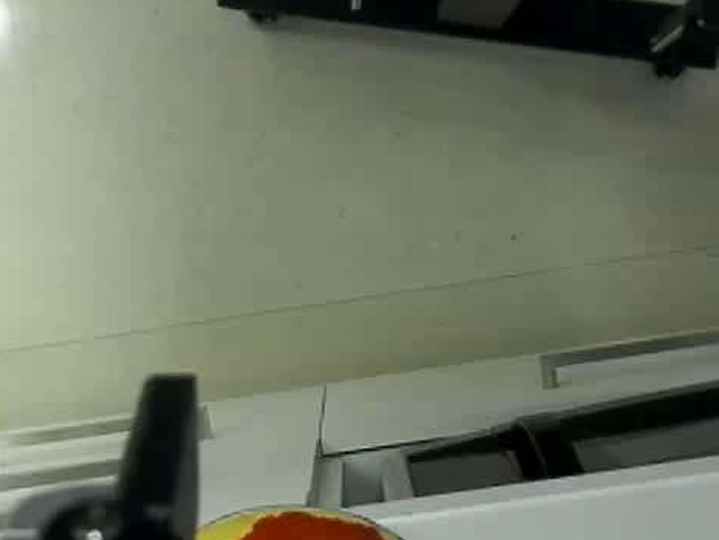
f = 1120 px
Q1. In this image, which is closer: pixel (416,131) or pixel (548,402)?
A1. Pixel (548,402).

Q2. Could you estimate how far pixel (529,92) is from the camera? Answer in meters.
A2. 1.55 m.

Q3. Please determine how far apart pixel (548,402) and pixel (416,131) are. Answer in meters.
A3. 0.57 m.

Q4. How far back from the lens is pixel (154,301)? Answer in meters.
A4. 1.55 m.

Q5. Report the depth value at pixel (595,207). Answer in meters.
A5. 1.56 m.

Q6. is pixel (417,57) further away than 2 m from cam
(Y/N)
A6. N.

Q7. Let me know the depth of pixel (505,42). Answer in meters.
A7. 1.49 m.

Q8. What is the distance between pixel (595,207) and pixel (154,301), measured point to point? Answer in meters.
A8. 0.62 m.

